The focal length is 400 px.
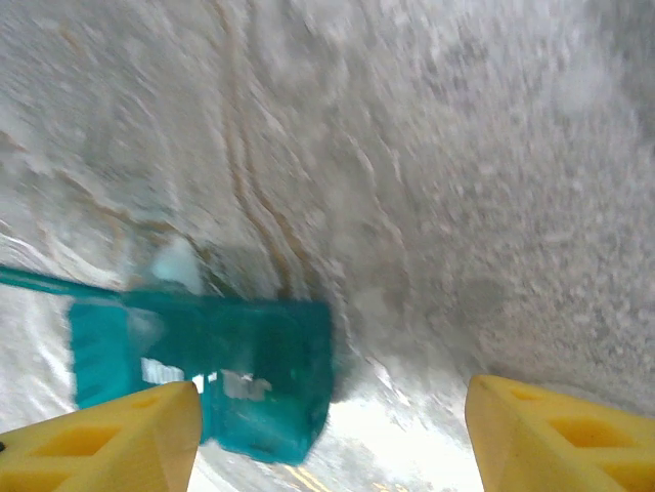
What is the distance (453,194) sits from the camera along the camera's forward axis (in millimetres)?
104

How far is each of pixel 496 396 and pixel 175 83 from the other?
0.13 meters

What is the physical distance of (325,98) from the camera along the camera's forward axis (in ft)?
0.37

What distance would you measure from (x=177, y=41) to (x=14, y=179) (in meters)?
0.10

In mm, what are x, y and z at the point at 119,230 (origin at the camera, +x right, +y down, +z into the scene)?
(-77, -6, 146)

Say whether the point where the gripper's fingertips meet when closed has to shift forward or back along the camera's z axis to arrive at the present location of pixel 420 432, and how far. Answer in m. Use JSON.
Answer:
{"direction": "forward", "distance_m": 0.019}

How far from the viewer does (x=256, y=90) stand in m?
0.12

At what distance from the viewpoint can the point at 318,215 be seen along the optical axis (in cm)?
11.8

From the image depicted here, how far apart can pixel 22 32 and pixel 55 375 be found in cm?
13.8

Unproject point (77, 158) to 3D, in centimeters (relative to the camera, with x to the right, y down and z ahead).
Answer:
(-9.6, -3.4, 15.1)

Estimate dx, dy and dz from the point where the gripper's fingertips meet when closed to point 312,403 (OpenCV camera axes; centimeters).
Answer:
(-0.5, 0.6, 1.1)

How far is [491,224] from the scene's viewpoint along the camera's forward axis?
0.10 m

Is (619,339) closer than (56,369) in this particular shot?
Yes

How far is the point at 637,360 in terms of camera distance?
0.09 metres

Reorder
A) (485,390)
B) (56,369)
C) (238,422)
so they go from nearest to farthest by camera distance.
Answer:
(485,390) < (238,422) < (56,369)

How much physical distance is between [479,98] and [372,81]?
29 mm

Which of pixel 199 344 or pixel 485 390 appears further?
pixel 199 344

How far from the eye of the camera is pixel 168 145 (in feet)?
0.44

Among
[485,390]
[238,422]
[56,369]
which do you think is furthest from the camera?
[56,369]

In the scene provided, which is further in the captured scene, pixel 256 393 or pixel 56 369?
pixel 56 369

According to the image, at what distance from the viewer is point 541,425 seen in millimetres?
67

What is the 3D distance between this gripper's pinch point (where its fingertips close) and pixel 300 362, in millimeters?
12

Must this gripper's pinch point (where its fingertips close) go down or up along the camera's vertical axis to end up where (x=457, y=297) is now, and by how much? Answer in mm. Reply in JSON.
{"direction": "up", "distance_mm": 22}

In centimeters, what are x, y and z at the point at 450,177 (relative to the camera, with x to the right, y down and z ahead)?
(3.2, -1.8, 10.4)

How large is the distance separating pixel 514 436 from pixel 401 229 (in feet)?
0.18

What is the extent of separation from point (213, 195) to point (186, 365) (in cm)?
5.4

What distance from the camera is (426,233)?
0.352 ft
